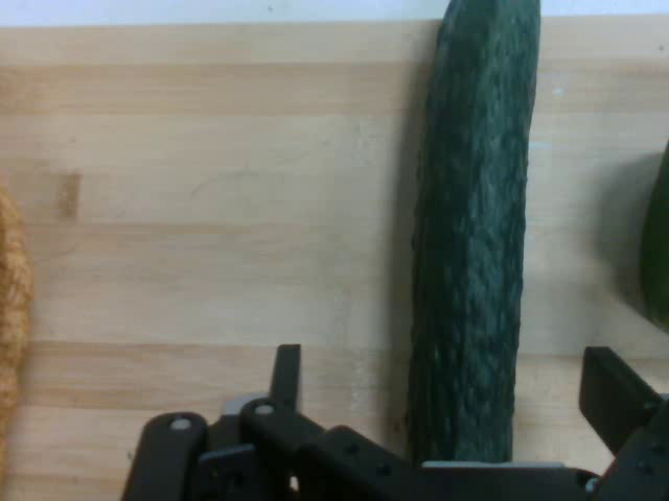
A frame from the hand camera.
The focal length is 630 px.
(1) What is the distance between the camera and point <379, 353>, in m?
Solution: 0.250 m.
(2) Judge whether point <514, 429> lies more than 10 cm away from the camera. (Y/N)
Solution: Y.
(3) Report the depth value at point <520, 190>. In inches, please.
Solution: 8.9 in.
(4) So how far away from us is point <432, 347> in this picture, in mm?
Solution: 216 mm.
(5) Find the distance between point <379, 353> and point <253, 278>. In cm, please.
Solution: 6.0 cm.
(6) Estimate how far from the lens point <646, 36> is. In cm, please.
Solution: 27.0 cm.
